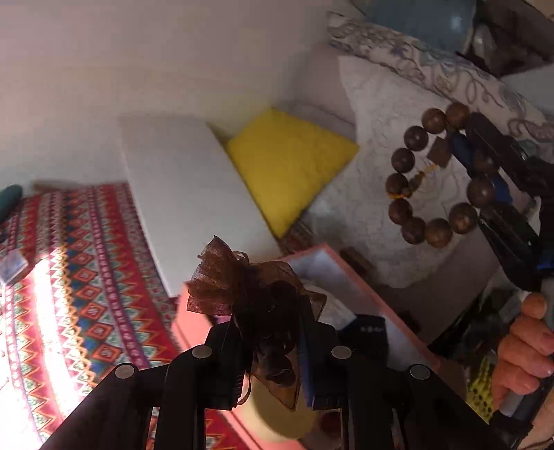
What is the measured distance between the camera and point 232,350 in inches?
3.04

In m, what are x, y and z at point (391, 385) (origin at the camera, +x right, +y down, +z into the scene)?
(0.040, 0.053, 0.052)

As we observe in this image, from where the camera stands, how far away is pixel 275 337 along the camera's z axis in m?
0.10

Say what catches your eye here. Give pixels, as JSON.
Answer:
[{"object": "brown mesh pouch", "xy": [249, 287]}, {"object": "pink box", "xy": [367, 294]}]

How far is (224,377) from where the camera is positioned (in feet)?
0.21

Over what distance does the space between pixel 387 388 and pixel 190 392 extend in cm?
6.5

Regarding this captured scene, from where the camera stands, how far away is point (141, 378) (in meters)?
0.05

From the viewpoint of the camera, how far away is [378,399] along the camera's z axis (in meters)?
0.05

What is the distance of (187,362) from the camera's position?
0.209ft

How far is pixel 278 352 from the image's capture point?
10.2 cm

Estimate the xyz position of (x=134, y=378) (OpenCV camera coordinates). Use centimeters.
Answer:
(-5.1, 5.4, 5.1)

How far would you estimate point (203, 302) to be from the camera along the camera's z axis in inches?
4.26
